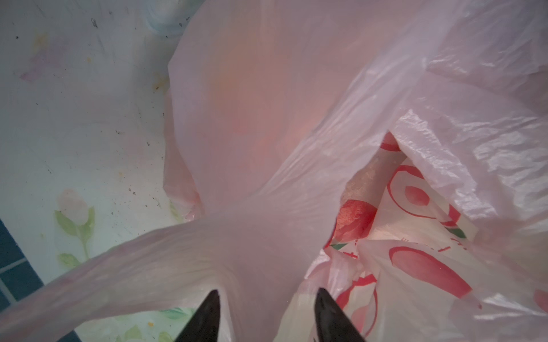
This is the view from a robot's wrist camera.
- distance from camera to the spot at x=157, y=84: 21 centimetres
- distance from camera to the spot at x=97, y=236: 26 centimetres
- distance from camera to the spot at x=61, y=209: 26 centimetres
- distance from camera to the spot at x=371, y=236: 22 centimetres
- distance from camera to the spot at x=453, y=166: 12 centimetres
